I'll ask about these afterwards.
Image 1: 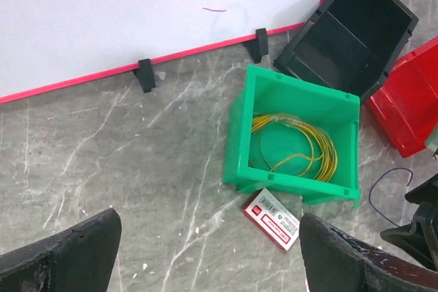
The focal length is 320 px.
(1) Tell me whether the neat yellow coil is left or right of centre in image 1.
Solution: right
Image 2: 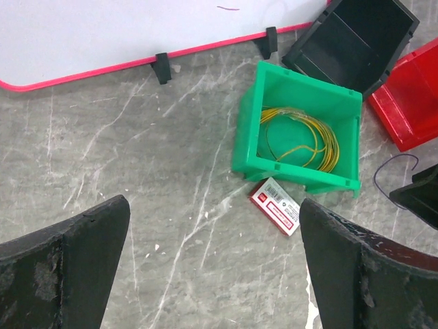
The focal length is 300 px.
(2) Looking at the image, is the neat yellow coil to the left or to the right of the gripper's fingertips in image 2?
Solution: right
